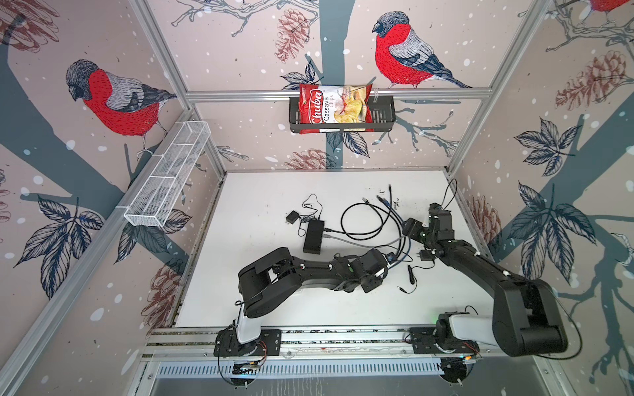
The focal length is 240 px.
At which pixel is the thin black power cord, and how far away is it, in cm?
(316, 212), 106.8 cm
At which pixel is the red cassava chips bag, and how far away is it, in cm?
(318, 104), 90.6 cm
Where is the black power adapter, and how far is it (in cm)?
(292, 217), 104.0 cm
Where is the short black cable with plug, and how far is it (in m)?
(412, 279), 0.864 m
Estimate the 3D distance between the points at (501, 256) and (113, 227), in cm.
126.7
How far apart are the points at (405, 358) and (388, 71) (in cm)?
98.9
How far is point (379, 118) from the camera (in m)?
0.972
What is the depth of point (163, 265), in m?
0.841
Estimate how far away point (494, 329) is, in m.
0.463
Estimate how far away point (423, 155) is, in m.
1.239
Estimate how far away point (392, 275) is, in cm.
88.5
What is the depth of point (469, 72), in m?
0.918
